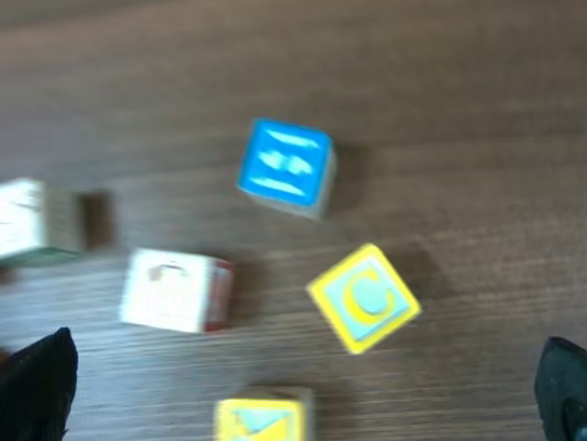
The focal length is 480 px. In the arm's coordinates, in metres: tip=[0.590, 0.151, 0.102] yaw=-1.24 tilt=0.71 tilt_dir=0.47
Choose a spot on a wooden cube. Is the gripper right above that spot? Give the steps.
Wooden cube: at (179, 286)
Where the gripper would land: (337, 338)
Error right in the picture: about -0.059 m
Error up in the picture: about 0.019 m
Picture right, in the arm's axes = (cos(yaw), sin(yaw)) = (cos(-1.24), sin(-1.24)) = (0.325, -0.946)
Picture up, in the arm's axes = (-sin(yaw), cos(yaw)) = (0.946, 0.325)
Move = error right * picture right + error up * picture up = -0.059 * (0.325, -0.946) + 0.019 * (0.946, 0.325) = (-0.001, 0.062) m
Target = tip + move = (0.590, 0.151) + (-0.001, 0.062) = (0.589, 0.213) m
Distance to move = sqrt((-0.001)^2 + 0.062^2) = 0.062 m
Lined up (within 0.02 m)? 0.062 >= 0.02, so no
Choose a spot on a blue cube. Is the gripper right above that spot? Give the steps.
Blue cube: at (289, 162)
Where the gripper would land: (337, 338)
Error right in the picture: about -0.017 m
Error up in the picture: about 0.068 m
Picture right, in the arm's axes = (cos(yaw), sin(yaw)) = (cos(-1.24), sin(-1.24)) = (0.325, -0.946)
Picture up, in the arm's axes = (-sin(yaw), cos(yaw)) = (0.946, 0.325)
Move = error right * picture right + error up * picture up = -0.017 * (0.325, -0.946) + 0.068 * (0.946, 0.325) = (0.059, 0.038) m
Target = tip + move = (0.590, 0.151) + (0.059, 0.038) = (0.649, 0.189) m
Distance to move = sqrt(0.059^2 + 0.038^2) = 0.070 m
Lined up (within 0.02 m)? 0.070 >= 0.02, so no
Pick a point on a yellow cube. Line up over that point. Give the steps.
Yellow cube: at (362, 295)
Where the gripper would land: (337, 338)
Error right in the picture: about 0.011 m
Error up in the picture: about 0.016 m
Picture right, in the arm's axes = (cos(yaw), sin(yaw)) = (cos(-1.24), sin(-1.24)) = (0.325, -0.946)
Picture up, in the arm's axes = (-sin(yaw), cos(yaw)) = (0.946, 0.325)
Move = error right * picture right + error up * picture up = 0.011 * (0.325, -0.946) + 0.016 * (0.946, 0.325) = (0.019, -0.005) m
Target = tip + move = (0.590, 0.151) + (0.019, -0.005) = (0.609, 0.146) m
Distance to move = sqrt(0.019^2 + (-0.005)^2) = 0.01965 m
Lined up before the move (within 0.02 m)? 0.01965 < 0.02, so yes
